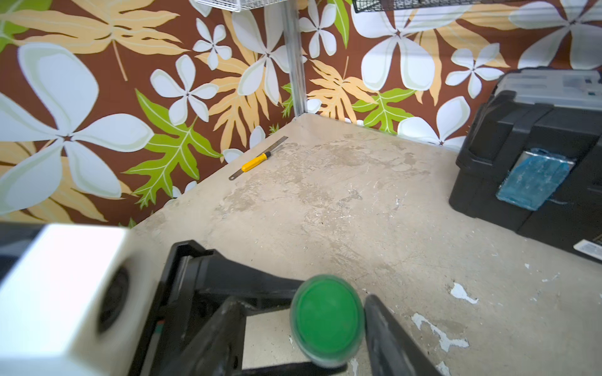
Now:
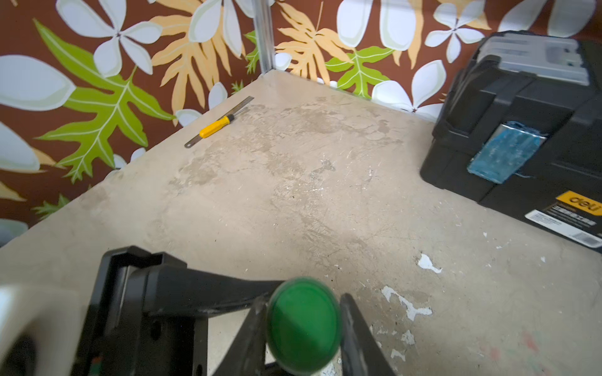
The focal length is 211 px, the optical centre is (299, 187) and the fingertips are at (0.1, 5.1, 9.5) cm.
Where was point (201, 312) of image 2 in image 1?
[239, 303]
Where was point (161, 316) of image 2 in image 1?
[208, 298]
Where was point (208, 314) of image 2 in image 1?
[246, 309]
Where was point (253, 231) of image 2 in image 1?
[285, 253]
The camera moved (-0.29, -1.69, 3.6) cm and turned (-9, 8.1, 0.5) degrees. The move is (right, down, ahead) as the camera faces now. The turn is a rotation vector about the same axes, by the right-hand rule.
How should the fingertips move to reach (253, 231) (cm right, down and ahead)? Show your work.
Same point in image 1: (285, 253)
Lens distortion: small, but non-square pixels can throw off triangulation
Depth ≈ 34.2 cm
Right of the camera ≈ -7.5 cm
Down from the camera ≈ 6.6 cm
From the fingertips = (right, down, depth) - fingertips = (-7.5, 6.6, 34.2) - (0.1, 5.1, 9.5) = (-7.6, 1.5, 24.7) cm
If I closed now, would that point be between the fingertips? no
